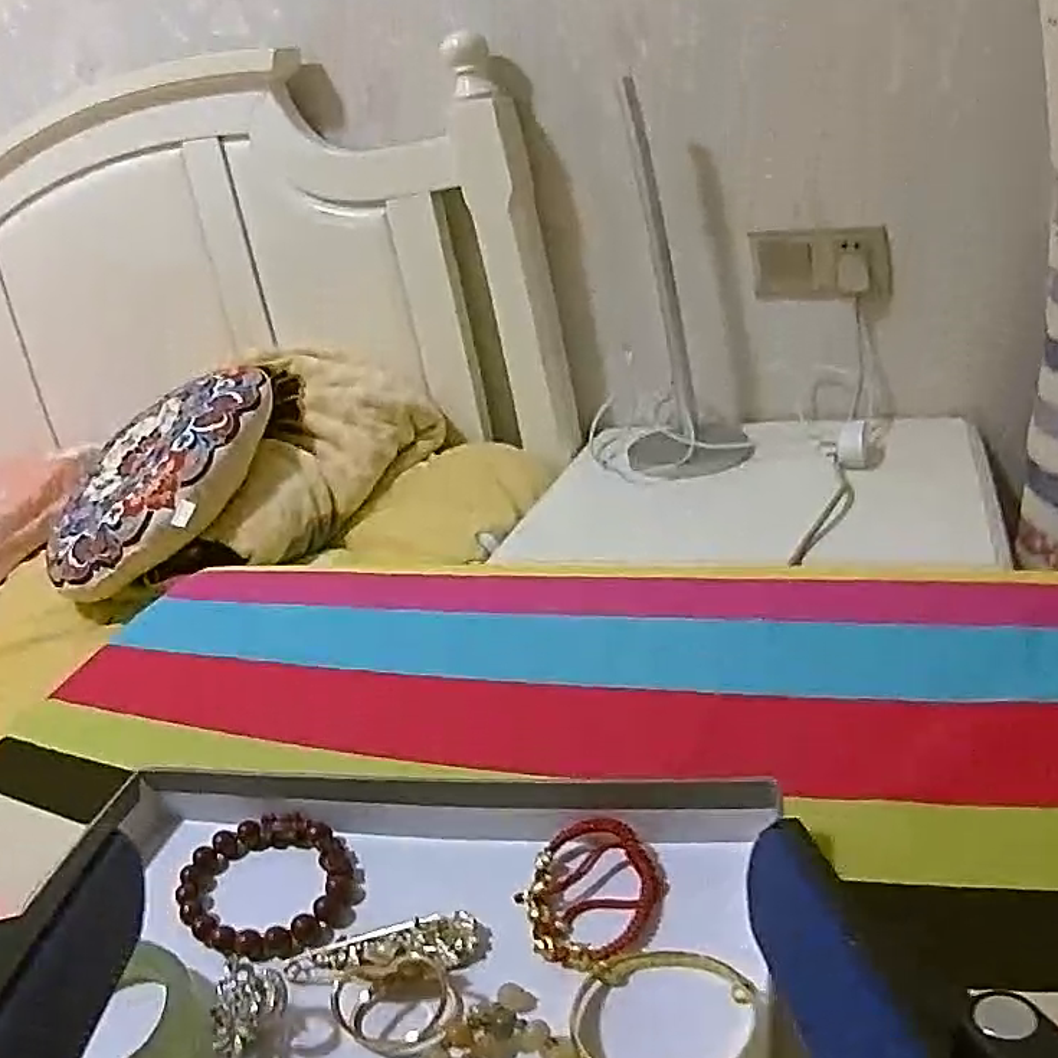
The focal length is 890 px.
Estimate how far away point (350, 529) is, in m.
1.12
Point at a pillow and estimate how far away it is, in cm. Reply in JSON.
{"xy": [167, 471], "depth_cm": 99.4}
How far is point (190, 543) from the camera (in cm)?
108.8
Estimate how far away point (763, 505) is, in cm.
88.0
